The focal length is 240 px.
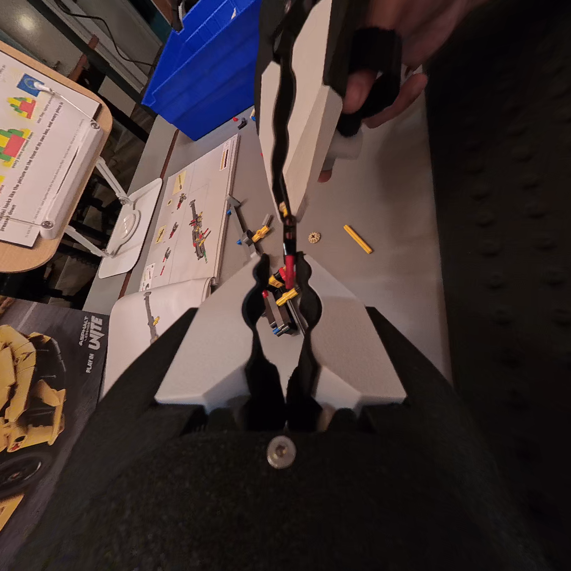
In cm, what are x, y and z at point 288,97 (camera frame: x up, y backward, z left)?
(11.6, -14.8, -0.2)

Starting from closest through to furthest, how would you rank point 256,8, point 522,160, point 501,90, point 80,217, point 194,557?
1. point 194,557
2. point 522,160
3. point 501,90
4. point 256,8
5. point 80,217

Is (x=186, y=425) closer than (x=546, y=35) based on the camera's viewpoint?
Yes

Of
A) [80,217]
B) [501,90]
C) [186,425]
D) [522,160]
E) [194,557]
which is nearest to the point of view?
[194,557]

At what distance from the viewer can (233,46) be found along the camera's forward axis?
332mm

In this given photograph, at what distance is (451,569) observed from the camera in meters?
0.037

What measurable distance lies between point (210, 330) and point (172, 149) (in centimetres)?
62.6

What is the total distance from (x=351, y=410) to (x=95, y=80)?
2.433 m

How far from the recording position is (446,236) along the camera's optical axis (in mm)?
173

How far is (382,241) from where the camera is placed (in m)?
0.211

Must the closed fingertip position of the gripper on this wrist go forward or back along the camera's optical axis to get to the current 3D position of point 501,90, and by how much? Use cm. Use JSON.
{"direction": "forward", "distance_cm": 2.4}

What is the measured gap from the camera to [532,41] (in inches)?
6.94

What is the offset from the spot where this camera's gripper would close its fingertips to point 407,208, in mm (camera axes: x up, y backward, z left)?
(52, -55, -106)

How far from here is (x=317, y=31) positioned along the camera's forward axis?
0.379 ft

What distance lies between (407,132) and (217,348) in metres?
0.269

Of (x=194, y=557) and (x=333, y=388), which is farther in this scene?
(x=333, y=388)

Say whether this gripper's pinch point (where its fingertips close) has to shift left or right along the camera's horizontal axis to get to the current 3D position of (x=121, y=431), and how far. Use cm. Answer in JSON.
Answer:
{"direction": "left", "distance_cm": 3.9}

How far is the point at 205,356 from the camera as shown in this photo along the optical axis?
7.5 cm

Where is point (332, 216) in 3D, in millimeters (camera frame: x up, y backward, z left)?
(72, -248, -49)

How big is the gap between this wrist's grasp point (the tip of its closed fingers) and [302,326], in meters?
0.089

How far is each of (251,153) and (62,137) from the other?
307 mm

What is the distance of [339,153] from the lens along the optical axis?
14.6cm

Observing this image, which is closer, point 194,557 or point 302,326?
point 194,557

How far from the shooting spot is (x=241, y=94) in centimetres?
39.8

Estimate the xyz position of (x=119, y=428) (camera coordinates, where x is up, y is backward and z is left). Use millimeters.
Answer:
(-34, -57, 40)

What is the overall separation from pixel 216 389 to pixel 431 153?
0.245m

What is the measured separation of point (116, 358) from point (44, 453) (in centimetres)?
12.9
